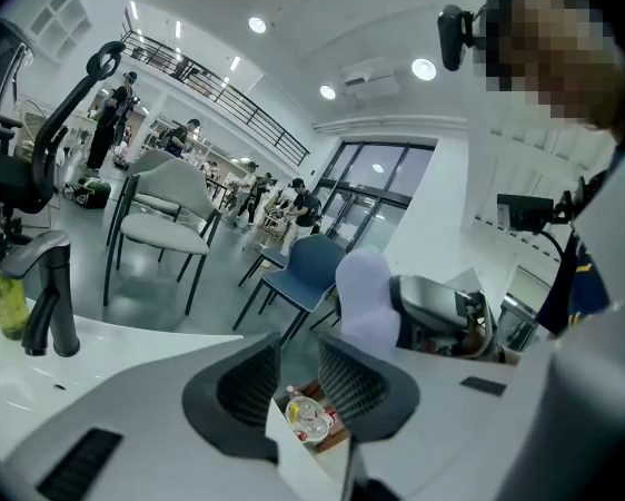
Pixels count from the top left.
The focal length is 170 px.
camera distance difference point (x=196, y=208) vs point (x=410, y=339): 76 cm
distance from point (x=410, y=339) to point (x=196, y=208): 114 cm
front-most of point (x=268, y=164), point (x=383, y=164): point (x=383, y=164)
point (x=368, y=218) ↔ point (x=268, y=164) distance: 399 cm
lens-to-point (x=358, y=116) distance: 456 cm
straight-line distance point (x=358, y=116) to point (x=351, y=239): 411 cm
